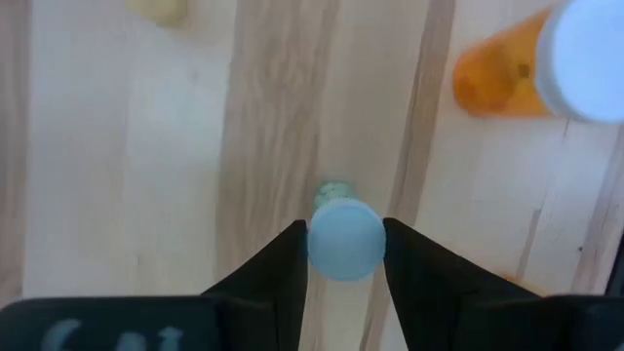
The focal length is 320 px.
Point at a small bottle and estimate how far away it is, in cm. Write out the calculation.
Location: (347, 239)
Endpoints: (308, 231), (385, 231)
Size in pixels = 385 − 308 = 77 px
Real size ≈ 2.2 cm
Distance = focal length × real size / size in pixels = 320 × 2.2 / 77 = 9.1 cm
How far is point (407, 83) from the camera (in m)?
0.15
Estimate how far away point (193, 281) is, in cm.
16.1
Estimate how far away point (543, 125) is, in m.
0.17
